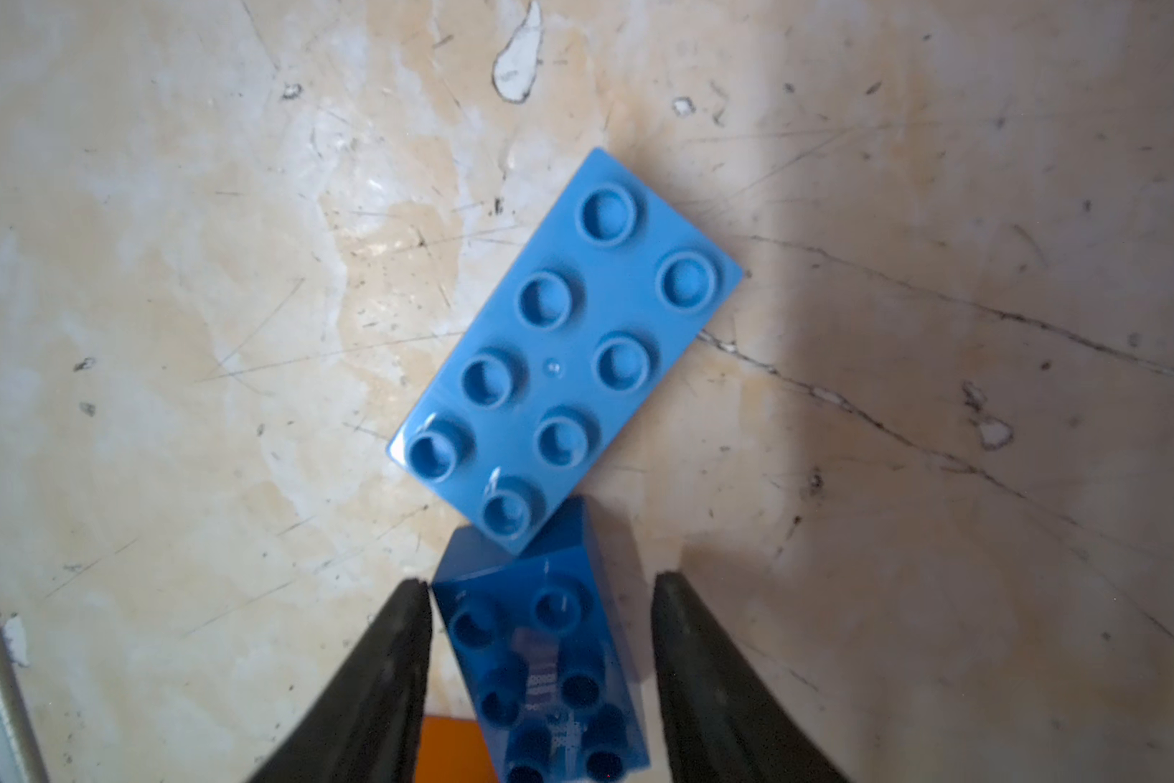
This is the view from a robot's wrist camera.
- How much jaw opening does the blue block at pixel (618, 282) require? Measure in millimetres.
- About 32 mm.
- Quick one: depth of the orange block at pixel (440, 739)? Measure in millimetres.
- About 119 mm.
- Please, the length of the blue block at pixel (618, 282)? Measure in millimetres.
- About 64 mm.
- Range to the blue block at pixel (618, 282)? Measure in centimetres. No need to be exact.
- About 8 cm.
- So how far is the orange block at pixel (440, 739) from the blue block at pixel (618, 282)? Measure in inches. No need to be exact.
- About 4 in.
